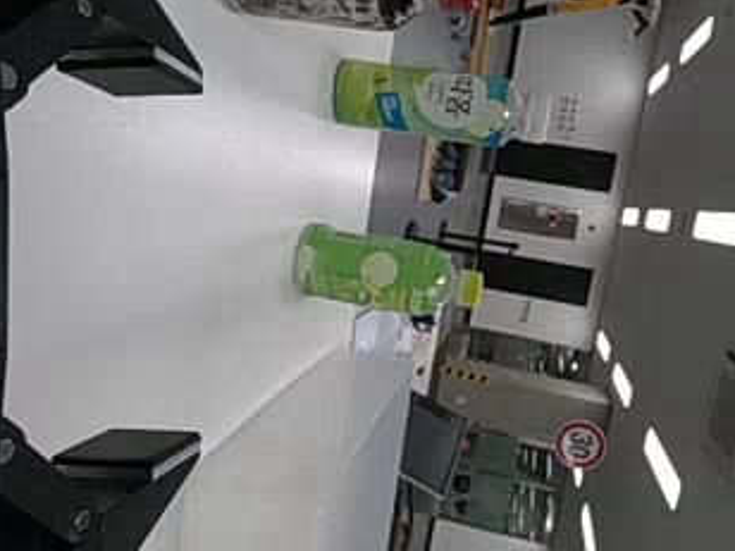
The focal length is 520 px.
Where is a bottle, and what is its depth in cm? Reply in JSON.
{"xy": [468, 108], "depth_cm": 41.1}
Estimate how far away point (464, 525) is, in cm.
1034.4
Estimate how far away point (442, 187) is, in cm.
496.8
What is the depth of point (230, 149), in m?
0.302
